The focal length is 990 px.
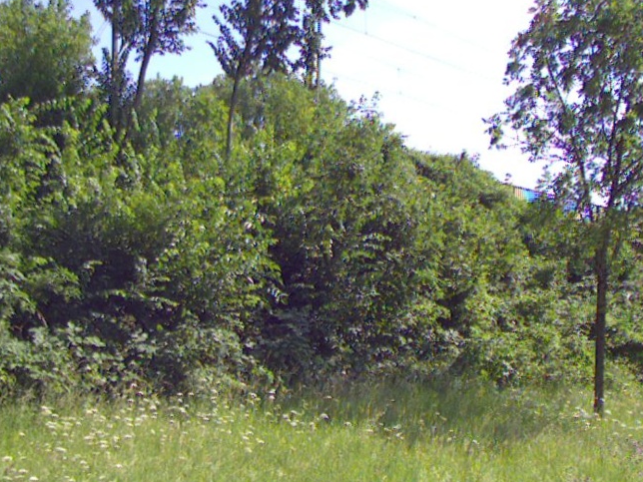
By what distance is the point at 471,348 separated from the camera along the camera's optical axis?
1804cm

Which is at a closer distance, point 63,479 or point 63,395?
point 63,479

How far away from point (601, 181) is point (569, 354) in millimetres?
3617

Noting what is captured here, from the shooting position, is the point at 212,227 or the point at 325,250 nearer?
the point at 212,227

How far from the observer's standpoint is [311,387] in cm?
1365

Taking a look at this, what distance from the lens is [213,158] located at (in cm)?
1560

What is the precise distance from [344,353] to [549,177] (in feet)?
18.3

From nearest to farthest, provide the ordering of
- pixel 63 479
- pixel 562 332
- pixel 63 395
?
pixel 63 479
pixel 63 395
pixel 562 332

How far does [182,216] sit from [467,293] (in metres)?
8.48

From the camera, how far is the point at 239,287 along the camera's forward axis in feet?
47.4

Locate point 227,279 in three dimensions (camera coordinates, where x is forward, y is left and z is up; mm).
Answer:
(13277, 1272, -501)

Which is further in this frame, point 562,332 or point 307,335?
point 562,332

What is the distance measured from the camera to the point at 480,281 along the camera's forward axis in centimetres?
2042

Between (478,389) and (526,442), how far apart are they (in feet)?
16.7

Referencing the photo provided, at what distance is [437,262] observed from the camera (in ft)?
65.2

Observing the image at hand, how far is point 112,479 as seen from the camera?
21.7ft

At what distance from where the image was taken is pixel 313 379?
14577 mm

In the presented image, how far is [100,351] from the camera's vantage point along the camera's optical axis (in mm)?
11769

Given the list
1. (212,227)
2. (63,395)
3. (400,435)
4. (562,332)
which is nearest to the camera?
(63,395)

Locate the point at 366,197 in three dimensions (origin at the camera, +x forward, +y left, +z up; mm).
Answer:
(17069, -710, 694)

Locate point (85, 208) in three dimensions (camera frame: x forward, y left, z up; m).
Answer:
(11.91, 2.88, 0.39)

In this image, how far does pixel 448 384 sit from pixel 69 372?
727 cm

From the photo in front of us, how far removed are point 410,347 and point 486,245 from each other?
3.56m
